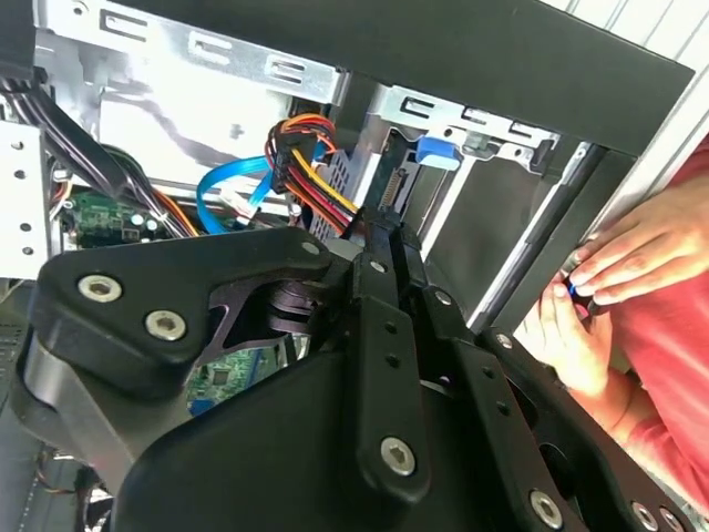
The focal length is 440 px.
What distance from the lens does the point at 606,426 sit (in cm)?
68.9

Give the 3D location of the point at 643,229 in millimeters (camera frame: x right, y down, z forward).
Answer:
(288, -32, 431)

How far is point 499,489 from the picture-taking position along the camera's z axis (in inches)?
2.74

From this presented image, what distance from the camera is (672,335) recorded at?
58.9 centimetres

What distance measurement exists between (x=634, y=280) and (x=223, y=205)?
1.288 ft

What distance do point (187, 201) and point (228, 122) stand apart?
69mm

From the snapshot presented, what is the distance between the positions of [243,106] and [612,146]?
229mm

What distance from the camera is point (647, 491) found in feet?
0.280

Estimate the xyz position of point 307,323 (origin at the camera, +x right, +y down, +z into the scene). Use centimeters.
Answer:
(-1.2, 1.6, 11.5)

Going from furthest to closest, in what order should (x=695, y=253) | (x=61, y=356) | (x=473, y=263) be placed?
1. (x=695, y=253)
2. (x=473, y=263)
3. (x=61, y=356)

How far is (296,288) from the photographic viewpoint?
4.38 inches

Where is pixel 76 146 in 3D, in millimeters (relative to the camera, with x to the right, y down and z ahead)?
(-109, -46, 171)

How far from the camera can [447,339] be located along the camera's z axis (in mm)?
108

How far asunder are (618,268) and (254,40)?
428mm

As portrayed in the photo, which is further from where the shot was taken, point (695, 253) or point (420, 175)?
point (695, 253)

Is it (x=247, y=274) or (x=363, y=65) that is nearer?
(x=247, y=274)

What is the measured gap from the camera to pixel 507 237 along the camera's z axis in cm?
22.7

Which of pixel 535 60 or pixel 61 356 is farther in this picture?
pixel 535 60

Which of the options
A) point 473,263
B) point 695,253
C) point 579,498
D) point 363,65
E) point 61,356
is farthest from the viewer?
point 695,253

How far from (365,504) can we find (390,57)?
0.403 feet

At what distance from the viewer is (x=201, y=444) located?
0.202 feet

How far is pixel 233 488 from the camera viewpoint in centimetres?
5.8

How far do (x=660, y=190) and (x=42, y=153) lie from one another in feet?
1.745
